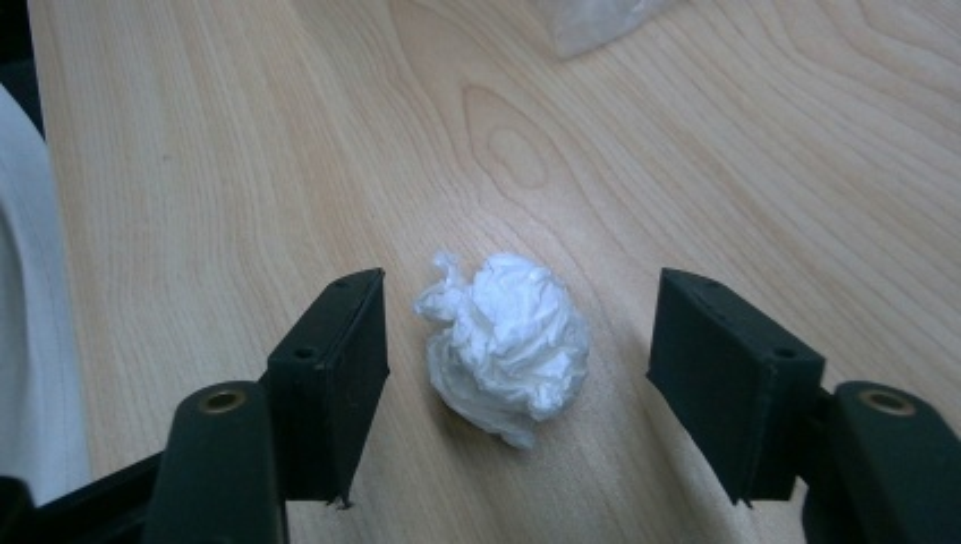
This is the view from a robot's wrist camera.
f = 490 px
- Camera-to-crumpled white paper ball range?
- 0.091 meters
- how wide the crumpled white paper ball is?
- 0.036 meters
